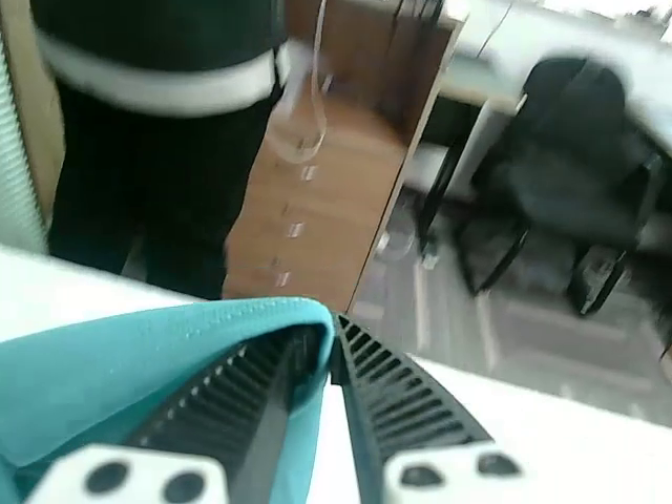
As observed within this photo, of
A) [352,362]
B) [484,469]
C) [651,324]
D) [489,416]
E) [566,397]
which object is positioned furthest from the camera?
[651,324]

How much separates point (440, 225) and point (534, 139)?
1.536 feet

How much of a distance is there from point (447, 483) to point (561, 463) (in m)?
0.403

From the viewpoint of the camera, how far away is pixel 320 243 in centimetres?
129.8

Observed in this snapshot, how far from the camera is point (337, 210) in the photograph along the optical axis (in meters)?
1.232

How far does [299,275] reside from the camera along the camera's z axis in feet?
4.511

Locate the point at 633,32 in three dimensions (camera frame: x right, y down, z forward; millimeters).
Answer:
(1064, -819, 1756)

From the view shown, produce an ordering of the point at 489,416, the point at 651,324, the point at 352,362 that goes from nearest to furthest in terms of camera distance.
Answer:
the point at 352,362
the point at 489,416
the point at 651,324

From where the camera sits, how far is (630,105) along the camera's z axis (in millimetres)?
1827

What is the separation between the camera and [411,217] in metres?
1.904

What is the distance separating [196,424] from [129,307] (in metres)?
0.390

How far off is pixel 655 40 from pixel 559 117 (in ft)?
1.539

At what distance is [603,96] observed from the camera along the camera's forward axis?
1.684 meters

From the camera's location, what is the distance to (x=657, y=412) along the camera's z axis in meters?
1.354

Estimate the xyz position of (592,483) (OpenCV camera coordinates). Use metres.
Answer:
(0.206, 0.194, 0.397)

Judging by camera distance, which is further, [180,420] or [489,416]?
[489,416]

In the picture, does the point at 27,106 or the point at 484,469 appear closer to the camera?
the point at 484,469

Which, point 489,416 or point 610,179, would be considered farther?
point 610,179

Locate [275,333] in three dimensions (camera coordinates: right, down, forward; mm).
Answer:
(-19, 21, 122)

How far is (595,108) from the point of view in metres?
1.697

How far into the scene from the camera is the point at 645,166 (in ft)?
5.414

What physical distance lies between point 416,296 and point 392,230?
0.373 m

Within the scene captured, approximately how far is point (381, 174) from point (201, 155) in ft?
1.725
